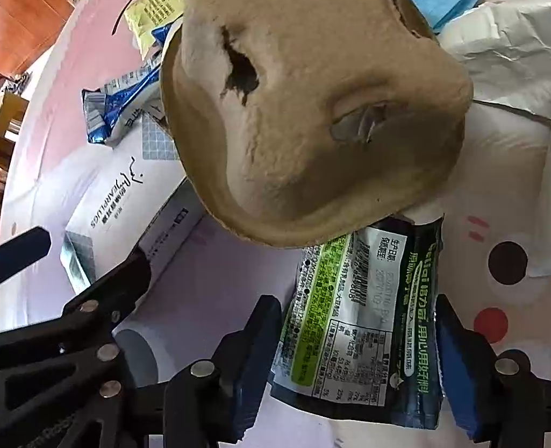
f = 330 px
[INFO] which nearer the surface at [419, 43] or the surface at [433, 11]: surface at [419, 43]
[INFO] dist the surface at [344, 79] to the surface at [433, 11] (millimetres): 110
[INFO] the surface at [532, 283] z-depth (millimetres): 103
